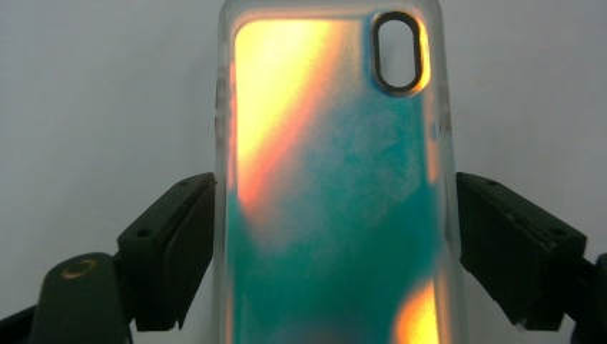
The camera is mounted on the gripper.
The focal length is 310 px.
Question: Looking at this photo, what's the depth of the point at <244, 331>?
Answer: 0.079 meters.

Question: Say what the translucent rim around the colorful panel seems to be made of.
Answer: Clear plastic or soft rubber

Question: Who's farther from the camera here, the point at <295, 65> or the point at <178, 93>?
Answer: The point at <178, 93>.

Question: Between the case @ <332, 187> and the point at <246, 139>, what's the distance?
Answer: 0.027 meters.

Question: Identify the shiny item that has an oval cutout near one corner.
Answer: A phone case

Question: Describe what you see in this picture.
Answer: A phone case with an iridescent teal and orange-yellow back and frosted clear edges lies on a plain gray surface. It has an elongated camera cutout near its top right corner. Black gripper fingers reach in from the left and right, on either side of it.

